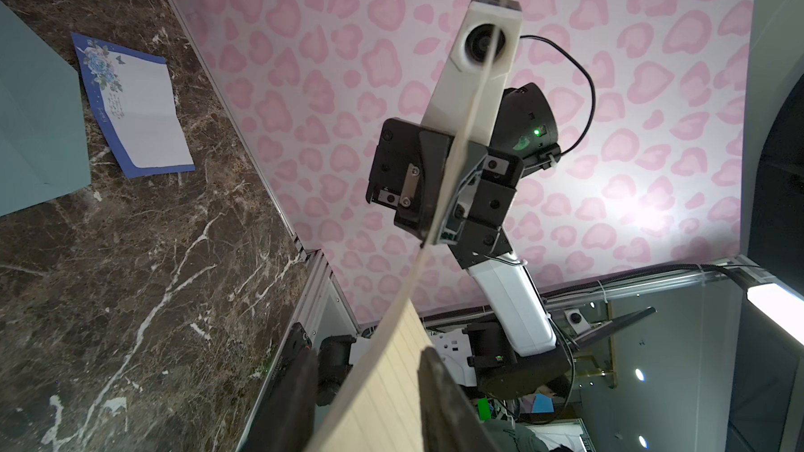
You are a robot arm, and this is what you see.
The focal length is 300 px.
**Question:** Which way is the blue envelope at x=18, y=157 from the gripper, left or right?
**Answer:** left

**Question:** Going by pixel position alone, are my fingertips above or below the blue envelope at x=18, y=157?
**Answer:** below

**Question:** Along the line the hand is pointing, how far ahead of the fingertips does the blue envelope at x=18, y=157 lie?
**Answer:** 20.5 centimetres

